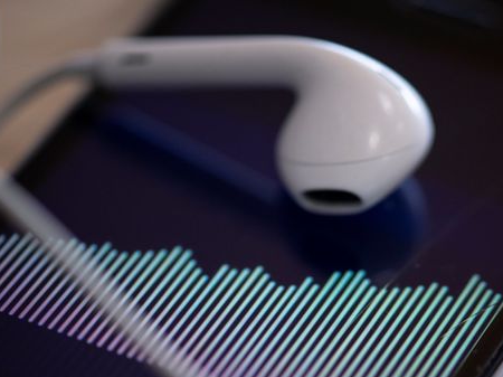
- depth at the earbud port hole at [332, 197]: 14.7 centimetres
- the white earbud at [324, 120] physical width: 1.5 centimetres
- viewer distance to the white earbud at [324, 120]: 14.5 centimetres
